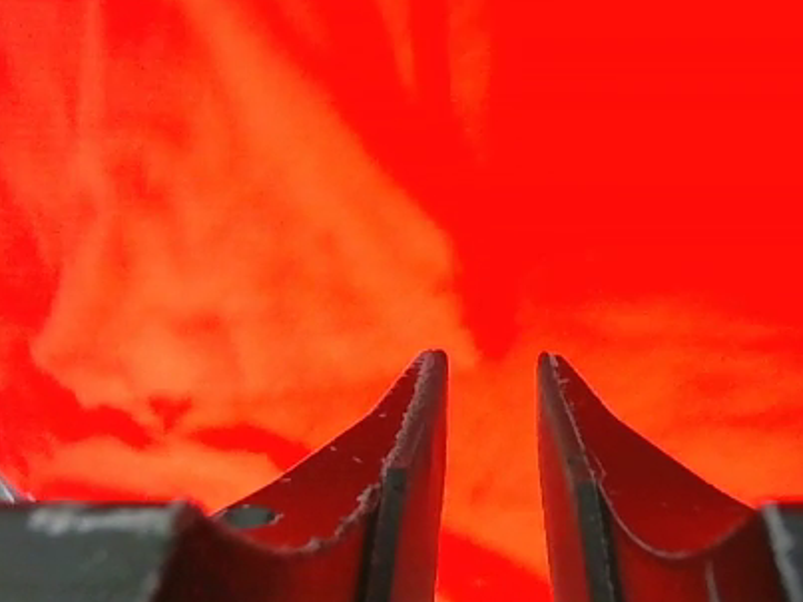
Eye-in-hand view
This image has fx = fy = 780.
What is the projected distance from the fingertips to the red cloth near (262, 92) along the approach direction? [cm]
Estimated 9.1 cm.
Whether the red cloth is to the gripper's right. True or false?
False
